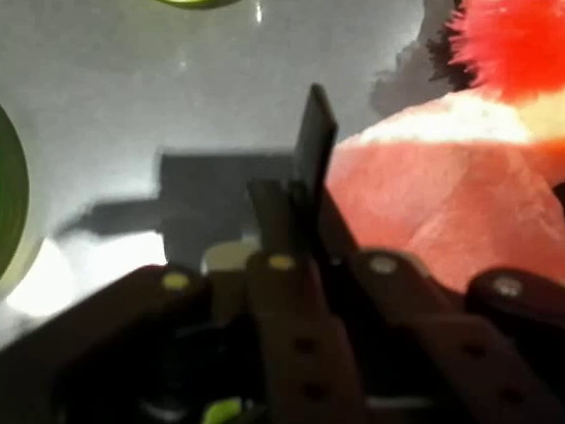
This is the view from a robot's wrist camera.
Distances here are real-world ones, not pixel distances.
From the spot at <497, 256> to the spot at <318, 223> it is 11.7 cm.
The estimated depth of the spot at <318, 223> from the camera is 14.9 cm.
The camera sees the spot at <497, 256> at a depth of 24.9 cm.
